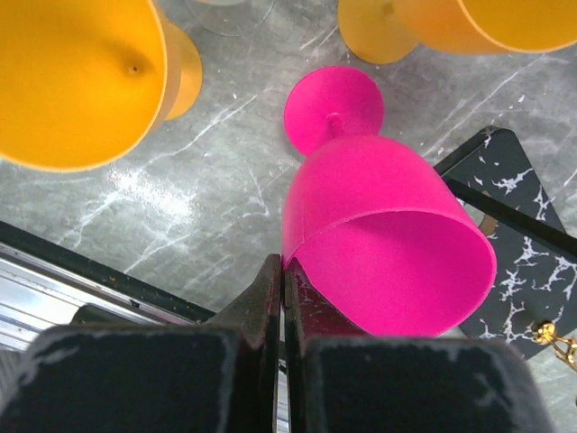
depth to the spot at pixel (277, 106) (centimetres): 29.1
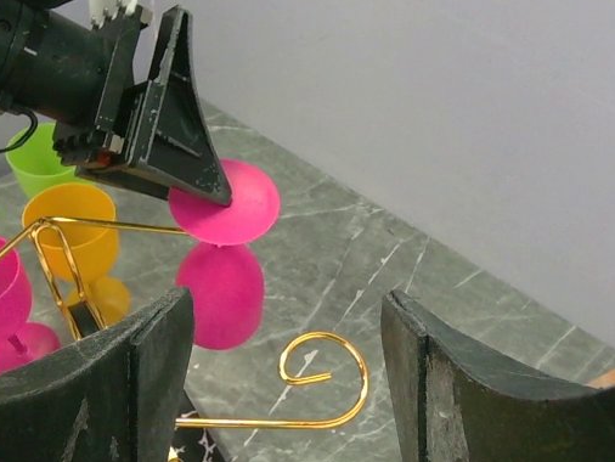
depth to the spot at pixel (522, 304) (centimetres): 69.0
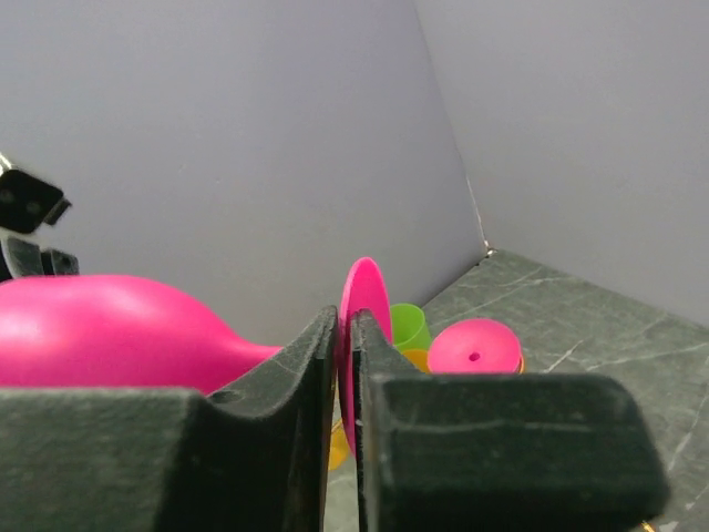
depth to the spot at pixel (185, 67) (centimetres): 57.3
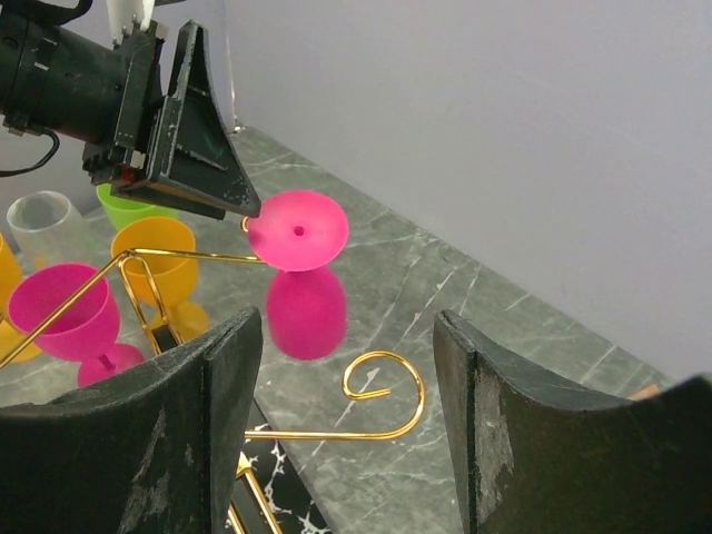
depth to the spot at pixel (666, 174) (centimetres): 49.3
